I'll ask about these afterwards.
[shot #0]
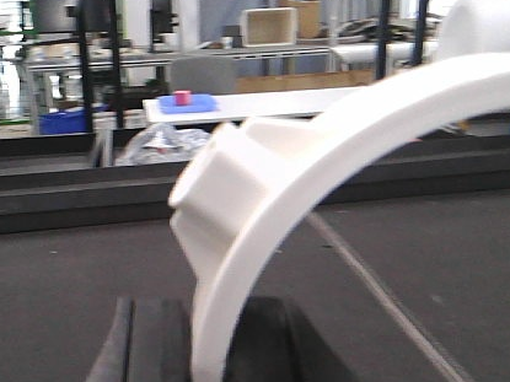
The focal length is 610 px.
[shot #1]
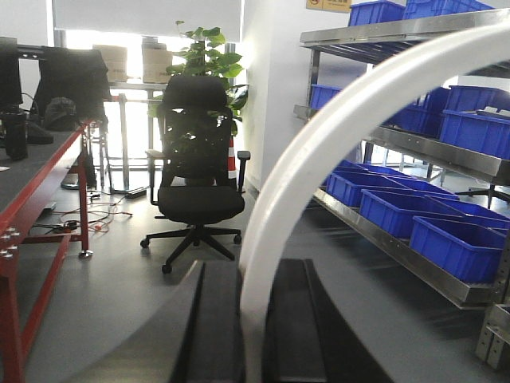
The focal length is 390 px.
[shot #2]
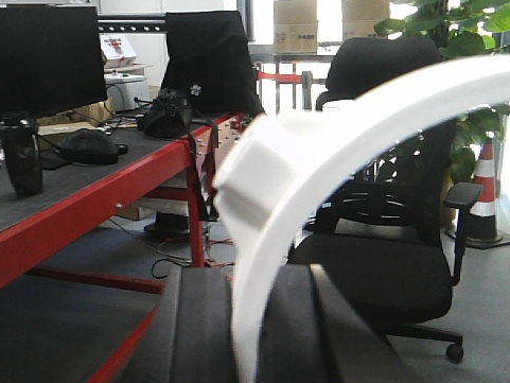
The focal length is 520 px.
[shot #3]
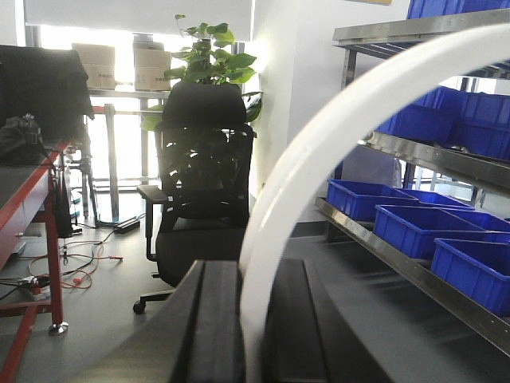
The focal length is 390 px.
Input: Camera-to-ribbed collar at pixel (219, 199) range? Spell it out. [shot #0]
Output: Nine centimetres.
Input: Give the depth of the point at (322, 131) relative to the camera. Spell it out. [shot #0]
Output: Ten centimetres.
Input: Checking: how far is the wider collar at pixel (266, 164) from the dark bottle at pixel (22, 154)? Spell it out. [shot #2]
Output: One hundred thirty-one centimetres.
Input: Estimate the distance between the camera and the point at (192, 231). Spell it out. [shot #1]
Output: Two hundred forty-one centimetres.
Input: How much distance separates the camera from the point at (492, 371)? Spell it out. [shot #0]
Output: Seventy-three centimetres.
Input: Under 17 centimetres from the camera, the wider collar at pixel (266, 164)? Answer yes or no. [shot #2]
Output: Yes.
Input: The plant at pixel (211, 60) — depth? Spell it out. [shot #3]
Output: Two hundred ninety-five centimetres.
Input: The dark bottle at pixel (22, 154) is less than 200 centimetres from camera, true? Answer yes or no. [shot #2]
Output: Yes.
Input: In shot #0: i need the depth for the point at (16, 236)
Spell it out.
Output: One hundred thirteen centimetres.
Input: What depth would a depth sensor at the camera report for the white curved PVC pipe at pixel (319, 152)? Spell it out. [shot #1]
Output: Eight centimetres.
